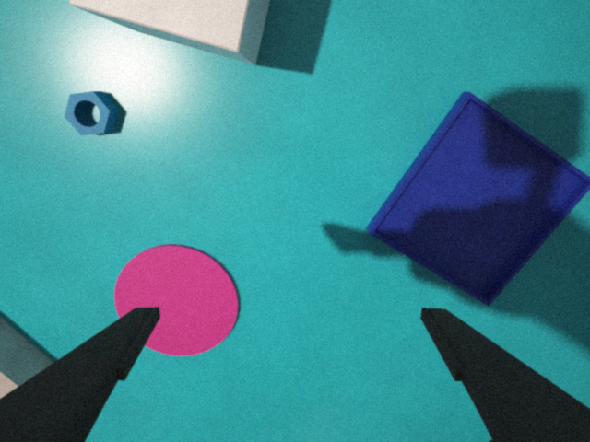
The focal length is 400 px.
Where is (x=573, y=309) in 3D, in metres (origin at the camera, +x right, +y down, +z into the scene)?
(0.214, 0.068, 0.308)

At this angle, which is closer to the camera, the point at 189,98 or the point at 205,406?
the point at 189,98

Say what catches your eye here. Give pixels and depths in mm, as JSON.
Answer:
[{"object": "tray", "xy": [478, 200], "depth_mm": 280}, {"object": "coaster", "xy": [181, 297], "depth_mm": 302}, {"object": "nut", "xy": [80, 117], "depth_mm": 260}]

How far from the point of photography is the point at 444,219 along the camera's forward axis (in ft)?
0.932

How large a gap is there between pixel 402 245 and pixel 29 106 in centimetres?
27.1

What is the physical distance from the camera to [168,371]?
327 mm

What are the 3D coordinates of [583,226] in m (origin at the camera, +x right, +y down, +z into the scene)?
(0.207, 0.004, 0.288)

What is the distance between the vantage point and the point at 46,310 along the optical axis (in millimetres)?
311

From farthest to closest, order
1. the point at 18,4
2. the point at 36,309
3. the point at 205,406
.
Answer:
the point at 205,406
the point at 36,309
the point at 18,4

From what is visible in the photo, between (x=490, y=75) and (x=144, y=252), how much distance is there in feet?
0.870

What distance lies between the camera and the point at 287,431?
34.5cm

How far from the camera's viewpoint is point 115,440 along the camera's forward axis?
34.8 centimetres

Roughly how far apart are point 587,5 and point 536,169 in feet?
0.336

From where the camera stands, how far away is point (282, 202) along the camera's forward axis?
284 mm

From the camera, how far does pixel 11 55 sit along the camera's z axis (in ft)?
0.840

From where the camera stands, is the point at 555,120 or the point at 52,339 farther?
the point at 52,339

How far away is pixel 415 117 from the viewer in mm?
266

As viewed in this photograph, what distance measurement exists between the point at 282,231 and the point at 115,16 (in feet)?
0.544
